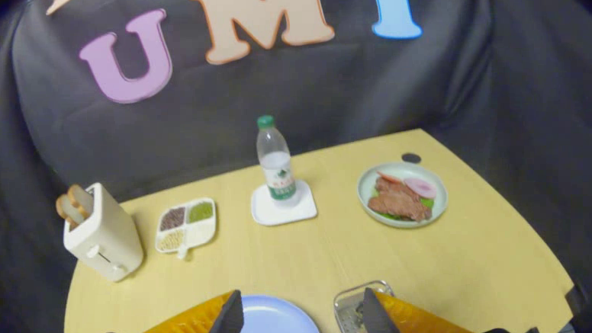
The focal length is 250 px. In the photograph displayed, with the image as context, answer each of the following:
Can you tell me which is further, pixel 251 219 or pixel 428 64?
pixel 428 64

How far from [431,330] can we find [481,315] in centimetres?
37.0

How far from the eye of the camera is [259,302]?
1.140ft

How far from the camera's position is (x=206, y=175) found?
84.0 centimetres

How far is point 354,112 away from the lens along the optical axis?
31.88 inches

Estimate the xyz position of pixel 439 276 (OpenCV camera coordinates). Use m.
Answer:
(0.263, 0.221, 0.358)

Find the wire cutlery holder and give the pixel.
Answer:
(352, 308)

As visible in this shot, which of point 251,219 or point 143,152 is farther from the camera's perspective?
point 143,152

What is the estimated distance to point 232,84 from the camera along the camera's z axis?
0.680 metres

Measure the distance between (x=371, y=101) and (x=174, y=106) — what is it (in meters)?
0.627

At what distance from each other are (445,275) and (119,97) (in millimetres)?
970

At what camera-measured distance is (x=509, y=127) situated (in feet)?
2.353

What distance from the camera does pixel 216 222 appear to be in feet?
1.864

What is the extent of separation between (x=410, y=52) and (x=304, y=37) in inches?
14.35

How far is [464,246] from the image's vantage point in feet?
1.315

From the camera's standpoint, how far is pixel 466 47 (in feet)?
2.172

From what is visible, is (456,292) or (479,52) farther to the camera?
(479,52)

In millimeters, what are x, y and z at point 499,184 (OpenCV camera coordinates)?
(899, 55, 840)
